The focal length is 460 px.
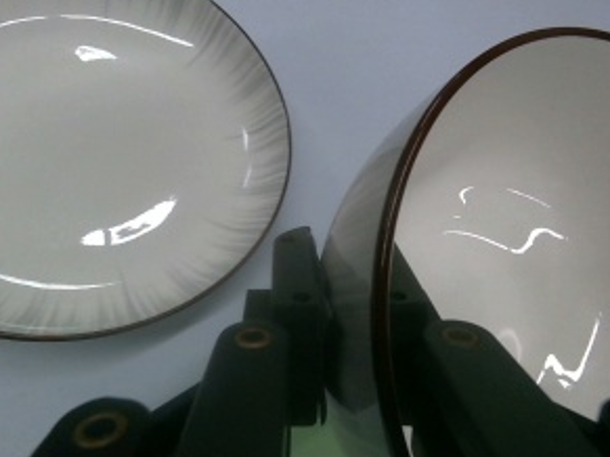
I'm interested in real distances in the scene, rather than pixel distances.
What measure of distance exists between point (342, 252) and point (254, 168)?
132 mm

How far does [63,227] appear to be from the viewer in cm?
18.6

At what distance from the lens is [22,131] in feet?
0.631

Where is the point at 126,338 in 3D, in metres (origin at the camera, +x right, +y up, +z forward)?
(-0.074, -0.046, 0.186)

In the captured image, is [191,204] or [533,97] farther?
[191,204]

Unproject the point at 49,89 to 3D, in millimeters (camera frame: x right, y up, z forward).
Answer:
(-116, 63, 201)

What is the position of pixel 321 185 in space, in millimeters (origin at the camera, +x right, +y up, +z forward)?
(9, 23, 242)

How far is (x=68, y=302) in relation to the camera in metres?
0.165

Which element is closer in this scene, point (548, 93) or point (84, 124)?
point (548, 93)

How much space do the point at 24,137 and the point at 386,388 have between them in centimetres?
19.5

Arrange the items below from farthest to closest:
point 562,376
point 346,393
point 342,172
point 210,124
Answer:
point 342,172 > point 210,124 > point 562,376 > point 346,393

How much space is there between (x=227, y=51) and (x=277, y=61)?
44mm

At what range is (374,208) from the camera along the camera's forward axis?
7.6 centimetres

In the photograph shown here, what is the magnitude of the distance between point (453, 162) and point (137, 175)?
14.0 centimetres

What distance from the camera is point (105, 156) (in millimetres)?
202

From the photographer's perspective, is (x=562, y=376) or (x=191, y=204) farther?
(x=191, y=204)

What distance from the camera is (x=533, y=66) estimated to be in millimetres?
99

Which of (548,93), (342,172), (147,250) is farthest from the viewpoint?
(342,172)

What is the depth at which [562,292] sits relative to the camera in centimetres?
14.4

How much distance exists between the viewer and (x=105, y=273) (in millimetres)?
180

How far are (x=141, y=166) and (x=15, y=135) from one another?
53mm

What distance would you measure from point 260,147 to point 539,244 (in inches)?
4.84

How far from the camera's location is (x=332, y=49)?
27.5 centimetres
